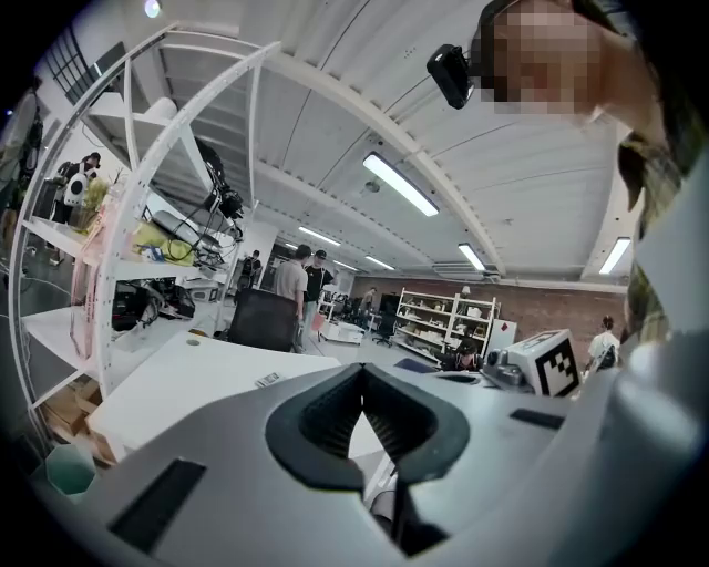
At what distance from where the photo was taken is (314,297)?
269.0 centimetres

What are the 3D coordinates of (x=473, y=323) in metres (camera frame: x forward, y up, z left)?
(3.602, -1.037, -2.886)

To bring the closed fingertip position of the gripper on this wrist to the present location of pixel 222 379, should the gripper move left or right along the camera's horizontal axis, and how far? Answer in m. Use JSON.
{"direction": "left", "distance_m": 0.445}

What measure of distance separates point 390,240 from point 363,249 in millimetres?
1432

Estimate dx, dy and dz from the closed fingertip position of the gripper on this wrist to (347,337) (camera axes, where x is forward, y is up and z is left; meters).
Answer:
(3.878, -1.301, 0.248)

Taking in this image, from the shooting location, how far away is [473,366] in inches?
70.76

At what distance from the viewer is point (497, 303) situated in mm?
3448

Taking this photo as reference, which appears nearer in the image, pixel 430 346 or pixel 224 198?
pixel 224 198

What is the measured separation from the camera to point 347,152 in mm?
1892

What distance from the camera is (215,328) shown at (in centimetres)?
173.8

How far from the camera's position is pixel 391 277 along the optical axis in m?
5.968

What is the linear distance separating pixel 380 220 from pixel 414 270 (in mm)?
2462

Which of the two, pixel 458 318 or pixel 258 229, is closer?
pixel 458 318

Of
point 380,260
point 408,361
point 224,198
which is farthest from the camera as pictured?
point 380,260

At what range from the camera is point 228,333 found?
3.308 ft

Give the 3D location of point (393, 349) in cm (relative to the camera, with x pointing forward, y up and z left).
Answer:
(468.7, -199.0, -108.5)

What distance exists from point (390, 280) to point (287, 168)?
465.3 centimetres

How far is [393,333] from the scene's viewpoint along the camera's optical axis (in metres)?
5.077

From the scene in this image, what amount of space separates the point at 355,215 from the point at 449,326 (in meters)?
3.575

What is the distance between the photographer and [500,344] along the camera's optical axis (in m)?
2.848

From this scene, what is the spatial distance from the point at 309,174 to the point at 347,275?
374.4 centimetres

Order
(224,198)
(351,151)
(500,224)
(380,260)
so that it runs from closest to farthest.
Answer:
1. (224,198)
2. (351,151)
3. (500,224)
4. (380,260)

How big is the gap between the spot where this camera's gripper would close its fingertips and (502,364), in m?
0.164

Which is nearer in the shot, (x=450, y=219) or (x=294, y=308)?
(x=294, y=308)

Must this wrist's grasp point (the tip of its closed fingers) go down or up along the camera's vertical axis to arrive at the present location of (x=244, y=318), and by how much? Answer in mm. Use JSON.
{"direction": "down", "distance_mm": 221}

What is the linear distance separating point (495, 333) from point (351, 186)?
4.223 meters

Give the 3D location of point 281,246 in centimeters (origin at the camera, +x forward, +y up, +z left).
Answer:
(521.7, 119.3, 249.3)
